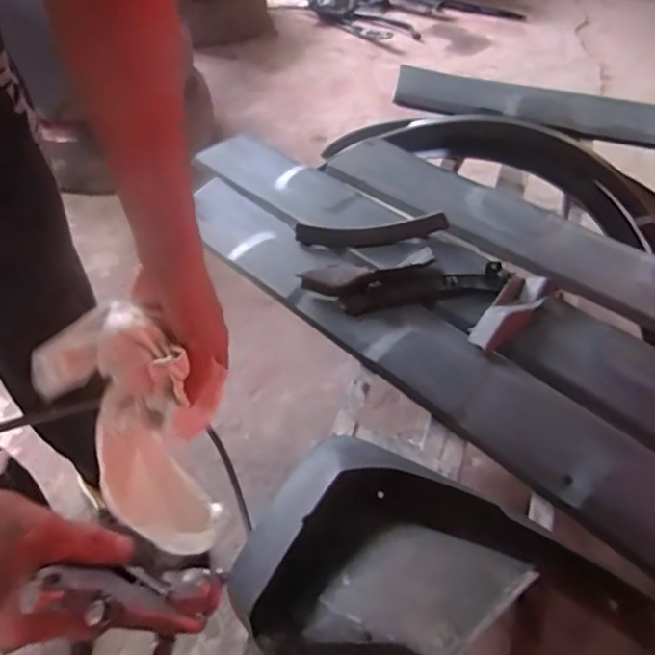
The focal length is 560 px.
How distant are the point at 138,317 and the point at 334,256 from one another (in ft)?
1.510

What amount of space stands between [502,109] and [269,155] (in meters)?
0.468

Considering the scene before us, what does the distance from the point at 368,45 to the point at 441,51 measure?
0.949ft

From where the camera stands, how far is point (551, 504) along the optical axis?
0.660m

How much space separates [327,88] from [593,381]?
1654mm

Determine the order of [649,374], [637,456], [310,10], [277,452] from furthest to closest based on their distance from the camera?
[310,10]
[277,452]
[649,374]
[637,456]

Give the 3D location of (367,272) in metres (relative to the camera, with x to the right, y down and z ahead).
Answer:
(0.057, -0.082, 0.801)

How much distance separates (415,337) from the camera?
2.560 ft

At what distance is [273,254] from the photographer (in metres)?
0.877

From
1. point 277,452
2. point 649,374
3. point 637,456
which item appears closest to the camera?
point 637,456

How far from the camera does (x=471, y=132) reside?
105.8 cm

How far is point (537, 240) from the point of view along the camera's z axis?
91.0 centimetres

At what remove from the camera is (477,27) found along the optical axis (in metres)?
2.261

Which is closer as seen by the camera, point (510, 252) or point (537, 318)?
point (537, 318)

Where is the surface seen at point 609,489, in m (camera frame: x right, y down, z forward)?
(0.309, 0.175, 0.653)

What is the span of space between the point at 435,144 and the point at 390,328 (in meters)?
0.468

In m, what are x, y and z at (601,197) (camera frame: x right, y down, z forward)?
(0.465, -0.223, 0.956)

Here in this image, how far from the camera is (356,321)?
0.794 m

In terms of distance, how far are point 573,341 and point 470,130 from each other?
0.487 m

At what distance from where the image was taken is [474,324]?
79.4 centimetres

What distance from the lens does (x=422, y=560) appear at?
582 millimetres

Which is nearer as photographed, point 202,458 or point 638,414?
point 638,414
